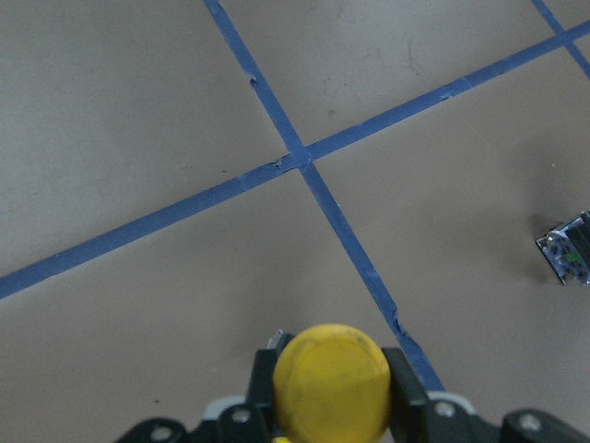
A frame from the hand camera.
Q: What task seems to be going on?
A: Gripping a round object
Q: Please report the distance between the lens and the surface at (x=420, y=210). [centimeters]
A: The camera is 26.1 cm from the surface at (x=420, y=210).
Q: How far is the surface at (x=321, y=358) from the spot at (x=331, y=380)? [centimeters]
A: Around 0.7 cm, point to point.
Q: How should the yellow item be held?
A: Firmly, from opposite sides
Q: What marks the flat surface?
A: Crossing blue lines form a grid on the grey-brown surface.
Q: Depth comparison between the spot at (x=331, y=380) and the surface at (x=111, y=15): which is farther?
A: I'd go with the surface at (x=111, y=15).
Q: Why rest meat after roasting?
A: Resting helps the meat keep its juices when it is cut.
